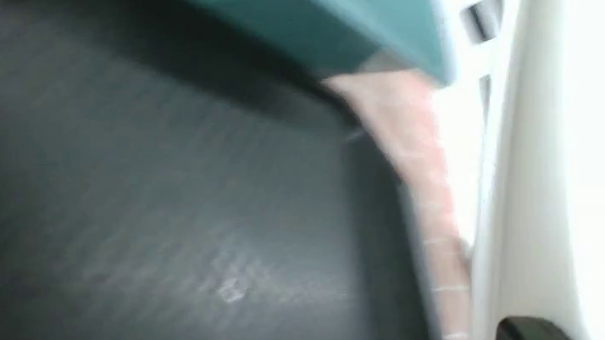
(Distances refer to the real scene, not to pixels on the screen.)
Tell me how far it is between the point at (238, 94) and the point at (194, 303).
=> 14.0 centimetres.
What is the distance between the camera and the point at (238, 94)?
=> 44.6 centimetres.
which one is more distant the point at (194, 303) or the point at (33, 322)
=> The point at (194, 303).
